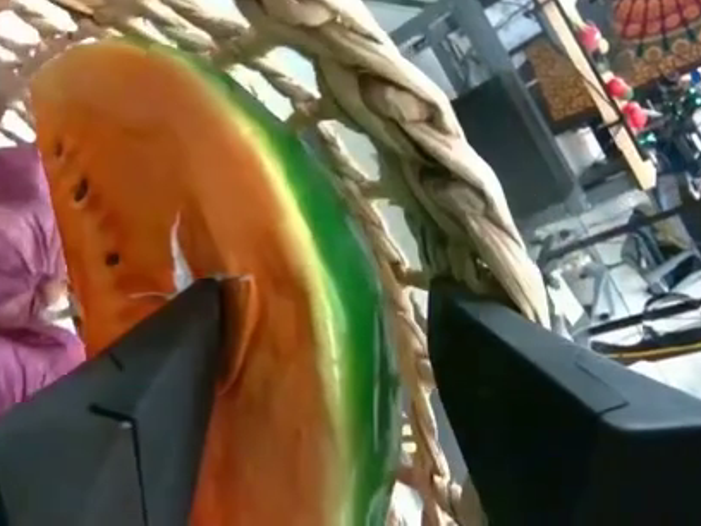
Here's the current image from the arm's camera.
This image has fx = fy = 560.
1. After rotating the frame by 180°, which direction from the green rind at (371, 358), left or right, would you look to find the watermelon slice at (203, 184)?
right
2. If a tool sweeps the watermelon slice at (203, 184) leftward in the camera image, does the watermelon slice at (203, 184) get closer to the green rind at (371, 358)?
no
